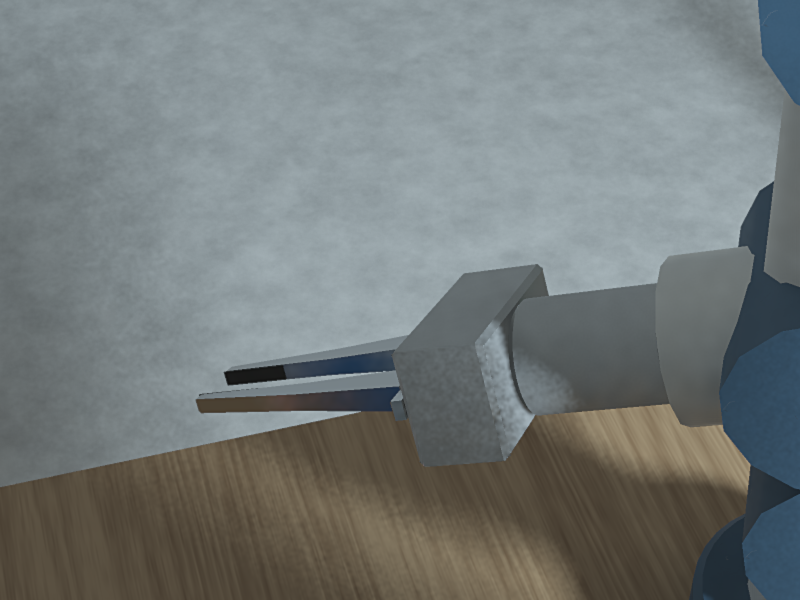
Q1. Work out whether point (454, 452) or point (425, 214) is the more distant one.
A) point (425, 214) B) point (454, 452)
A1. A

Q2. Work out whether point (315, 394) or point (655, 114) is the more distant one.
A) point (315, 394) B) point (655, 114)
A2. B

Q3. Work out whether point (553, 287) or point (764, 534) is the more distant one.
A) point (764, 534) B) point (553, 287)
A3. B

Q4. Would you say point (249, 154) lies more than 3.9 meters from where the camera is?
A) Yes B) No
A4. B

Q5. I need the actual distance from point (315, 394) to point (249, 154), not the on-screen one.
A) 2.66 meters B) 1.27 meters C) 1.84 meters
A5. C

